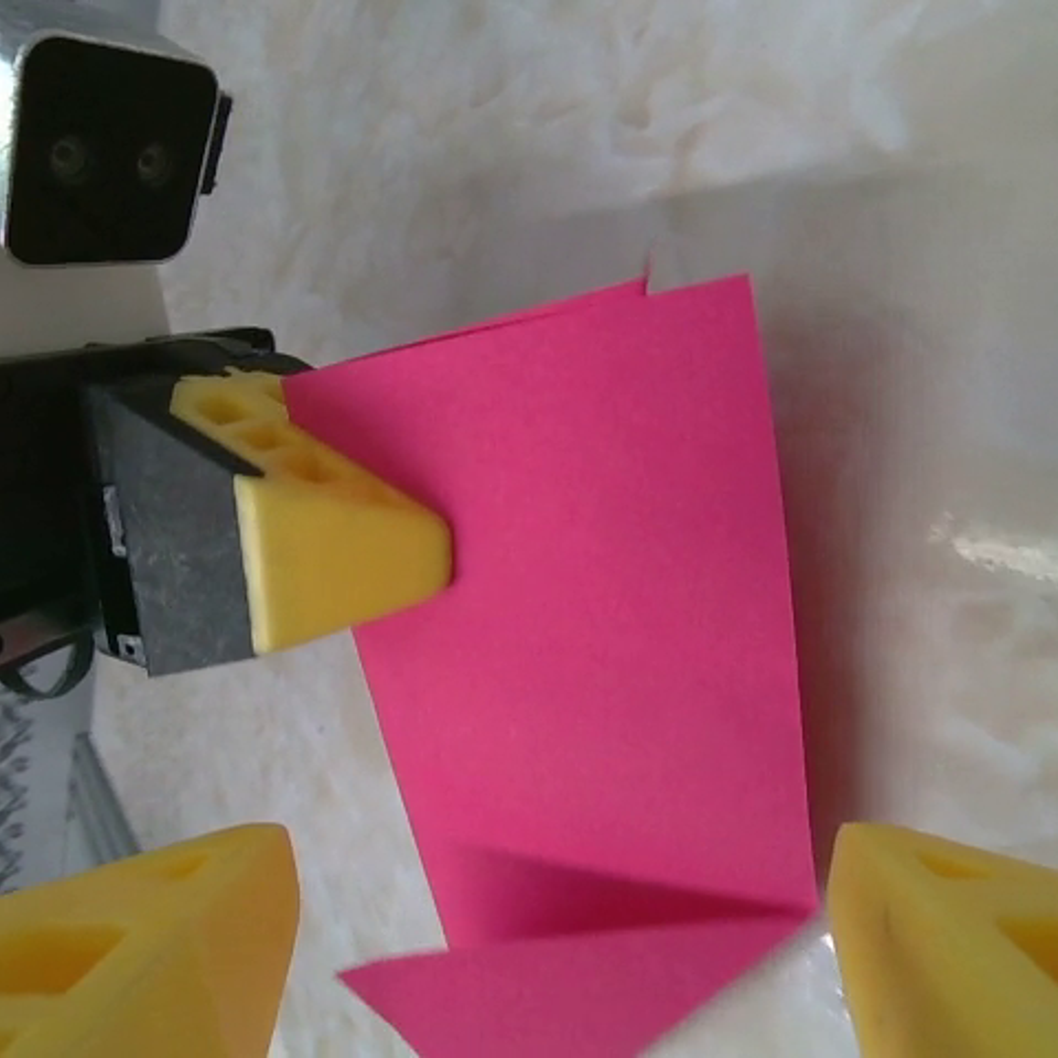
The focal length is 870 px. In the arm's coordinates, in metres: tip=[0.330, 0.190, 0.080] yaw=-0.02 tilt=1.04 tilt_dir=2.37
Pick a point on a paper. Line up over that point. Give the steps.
Paper: at (587, 704)
Going straight down, the gripper lands at: (911, 809)
Gap right in the image ≈ -0.041 m
Gap up in the image ≈ 0.017 m
Image right, in the arm's axes = (cos(yaw), sin(yaw)) = (cos(-0.02), sin(-0.02)) = (1.000, -0.020)
Image up, in the arm's axes = (-sin(yaw), cos(yaw)) = (0.020, 1.000)
Move = gap right · image right + gap up · image up = -0.041 · (1.000, -0.020) + 0.017 · (0.020, 1.000) = (-0.041, 0.018) m
New position = tip + move = (0.330, 0.190) + (-0.041, 0.018) = (0.289, 0.208) m
Distance to move = √((-0.041)² + 0.018²) = 0.045 m
Already lined up (within 0.02 m)? 0.045 ≥ 0.02, so no
